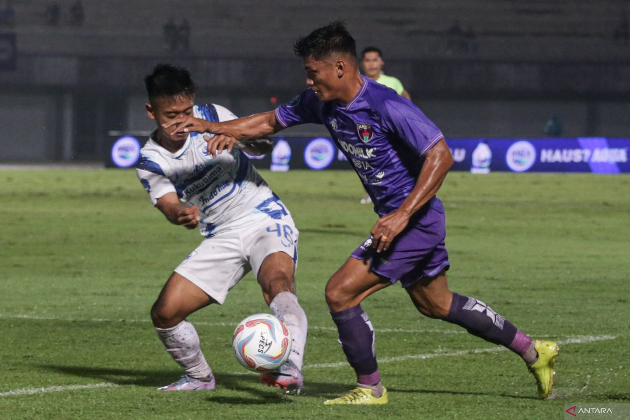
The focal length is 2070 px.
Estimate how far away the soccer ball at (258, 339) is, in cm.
953.9
